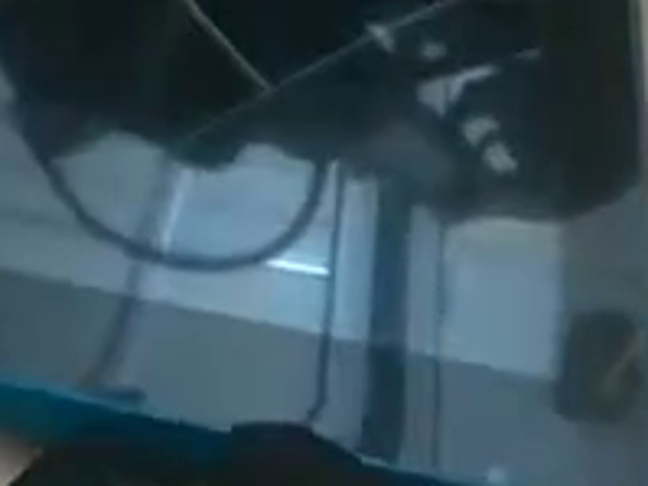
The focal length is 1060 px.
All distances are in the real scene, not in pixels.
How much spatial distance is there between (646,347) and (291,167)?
41mm

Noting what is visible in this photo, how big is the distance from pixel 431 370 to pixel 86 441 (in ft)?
0.115

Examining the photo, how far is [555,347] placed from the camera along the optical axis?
0.115 m

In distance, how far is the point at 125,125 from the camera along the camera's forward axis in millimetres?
118

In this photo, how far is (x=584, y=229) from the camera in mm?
125

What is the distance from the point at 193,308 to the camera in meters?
0.108

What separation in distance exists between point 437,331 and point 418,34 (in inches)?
1.62

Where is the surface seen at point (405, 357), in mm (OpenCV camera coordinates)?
(7, 12, 111)

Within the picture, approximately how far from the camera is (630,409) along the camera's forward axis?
11.3cm

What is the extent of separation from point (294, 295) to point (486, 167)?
2.9 centimetres

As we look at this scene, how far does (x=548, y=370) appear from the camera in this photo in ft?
0.372

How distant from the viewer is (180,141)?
4.68 inches

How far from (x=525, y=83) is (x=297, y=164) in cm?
3.2

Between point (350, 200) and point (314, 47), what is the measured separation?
2.2cm

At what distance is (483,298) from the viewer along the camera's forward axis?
116 millimetres

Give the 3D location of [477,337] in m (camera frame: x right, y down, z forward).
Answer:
(0.015, 0.010, 0.114)

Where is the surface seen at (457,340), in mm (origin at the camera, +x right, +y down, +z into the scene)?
(13, 10, 113)

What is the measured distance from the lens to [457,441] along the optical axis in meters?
0.107
